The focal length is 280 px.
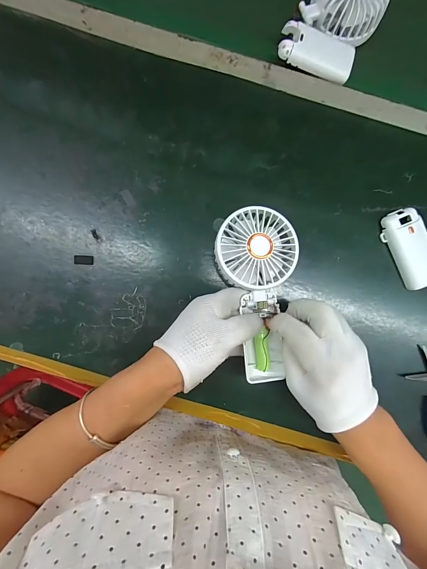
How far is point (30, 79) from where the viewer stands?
33.4 centimetres

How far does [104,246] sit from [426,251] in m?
0.380

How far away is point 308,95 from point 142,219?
0.835ft

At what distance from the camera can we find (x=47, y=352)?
0.329 metres

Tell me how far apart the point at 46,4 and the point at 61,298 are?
0.357m

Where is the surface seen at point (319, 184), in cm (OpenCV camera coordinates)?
(12.7, -12.0, 33.4)

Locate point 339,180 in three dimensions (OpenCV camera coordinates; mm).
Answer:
(152, -125, 334)

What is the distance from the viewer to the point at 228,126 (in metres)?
0.342

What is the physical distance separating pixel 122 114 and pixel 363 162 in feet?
0.973

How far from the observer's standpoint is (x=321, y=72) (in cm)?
34.4

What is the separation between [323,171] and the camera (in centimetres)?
33.3

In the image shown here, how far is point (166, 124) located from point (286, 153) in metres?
0.150

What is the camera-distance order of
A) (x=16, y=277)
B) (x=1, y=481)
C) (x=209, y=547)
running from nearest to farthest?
(x=209, y=547) < (x=1, y=481) < (x=16, y=277)

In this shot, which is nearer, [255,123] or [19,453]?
[19,453]

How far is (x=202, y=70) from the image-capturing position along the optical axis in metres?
0.343

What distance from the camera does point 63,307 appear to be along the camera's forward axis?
331 mm

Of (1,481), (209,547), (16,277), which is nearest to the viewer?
(209,547)

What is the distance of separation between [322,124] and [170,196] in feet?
0.657

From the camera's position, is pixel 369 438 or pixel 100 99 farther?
pixel 100 99

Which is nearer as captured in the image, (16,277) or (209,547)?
(209,547)

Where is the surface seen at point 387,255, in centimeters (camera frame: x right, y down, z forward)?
(21.0, -3.5, 33.7)

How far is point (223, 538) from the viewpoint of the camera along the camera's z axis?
17.8 centimetres

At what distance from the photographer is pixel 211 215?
34.1 cm
